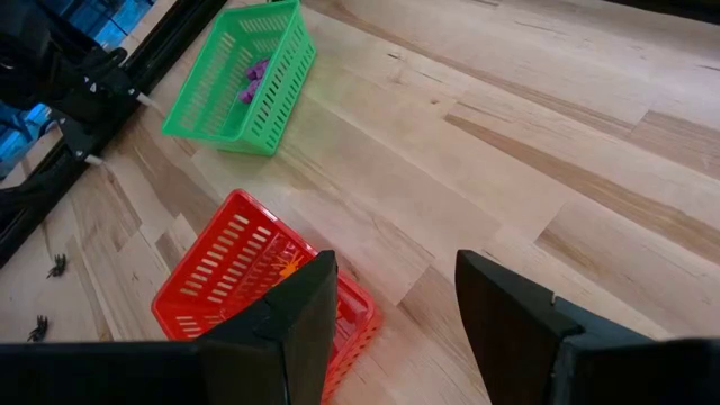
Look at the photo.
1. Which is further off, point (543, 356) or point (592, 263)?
Point (592, 263).
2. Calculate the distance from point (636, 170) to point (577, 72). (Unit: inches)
3.3in.
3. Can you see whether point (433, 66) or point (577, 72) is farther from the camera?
Point (433, 66).
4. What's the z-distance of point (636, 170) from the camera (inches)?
8.8in.
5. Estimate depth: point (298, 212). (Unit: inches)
12.6in.
